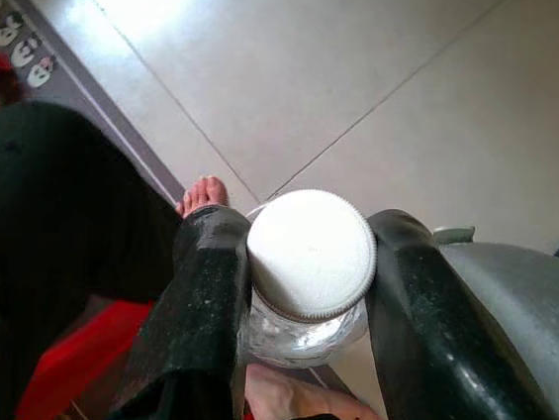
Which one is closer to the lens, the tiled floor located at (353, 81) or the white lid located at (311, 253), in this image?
white lid
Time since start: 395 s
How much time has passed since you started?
395 seconds have passed since the start.
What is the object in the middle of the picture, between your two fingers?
A clear container with a white lid
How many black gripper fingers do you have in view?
There are two black gripper fingers in view.
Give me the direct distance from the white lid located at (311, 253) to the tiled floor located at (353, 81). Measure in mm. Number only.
611
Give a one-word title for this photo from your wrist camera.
Grasping
